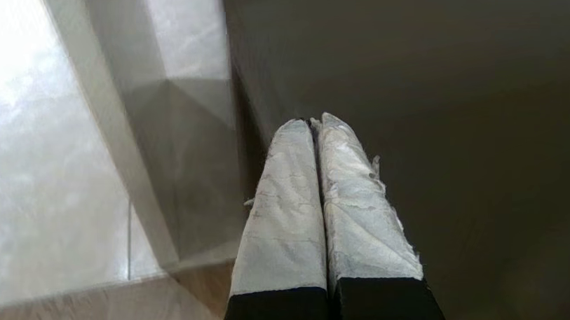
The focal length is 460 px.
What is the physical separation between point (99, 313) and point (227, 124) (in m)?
0.55

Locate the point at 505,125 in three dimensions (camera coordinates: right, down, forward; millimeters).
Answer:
(152, -24, 316)

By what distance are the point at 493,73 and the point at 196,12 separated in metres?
1.41

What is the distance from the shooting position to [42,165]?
1097 mm

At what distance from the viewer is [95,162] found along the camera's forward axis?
110.8 centimetres

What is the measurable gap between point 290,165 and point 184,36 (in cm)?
148.1

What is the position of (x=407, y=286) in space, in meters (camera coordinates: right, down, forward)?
(0.022, 0.023, 0.081)

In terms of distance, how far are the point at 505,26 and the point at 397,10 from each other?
92 millimetres

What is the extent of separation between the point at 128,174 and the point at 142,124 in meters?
0.09

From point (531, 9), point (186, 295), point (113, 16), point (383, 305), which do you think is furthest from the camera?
point (186, 295)

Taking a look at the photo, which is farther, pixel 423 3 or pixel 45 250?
pixel 45 250

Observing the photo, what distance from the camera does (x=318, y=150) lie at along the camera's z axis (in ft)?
0.41

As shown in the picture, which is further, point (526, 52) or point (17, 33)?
point (17, 33)

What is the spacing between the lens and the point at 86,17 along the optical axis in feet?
1.65

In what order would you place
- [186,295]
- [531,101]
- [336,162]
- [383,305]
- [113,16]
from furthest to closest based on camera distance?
[186,295] > [113,16] > [531,101] > [336,162] > [383,305]

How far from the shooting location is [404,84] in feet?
1.15

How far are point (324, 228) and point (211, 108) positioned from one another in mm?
1163

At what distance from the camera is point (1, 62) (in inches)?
55.52

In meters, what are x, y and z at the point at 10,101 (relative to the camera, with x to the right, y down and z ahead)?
(-0.786, -0.167, 1.270)

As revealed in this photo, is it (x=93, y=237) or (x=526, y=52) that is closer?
(x=526, y=52)

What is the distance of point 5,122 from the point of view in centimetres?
120.8

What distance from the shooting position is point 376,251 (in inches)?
3.49

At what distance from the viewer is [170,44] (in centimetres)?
146.6
